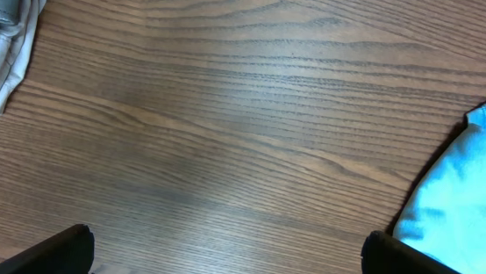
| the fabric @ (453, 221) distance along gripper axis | 5.8 inches |
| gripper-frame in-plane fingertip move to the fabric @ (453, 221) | 8.8 inches to the right; 4.9 inches down |
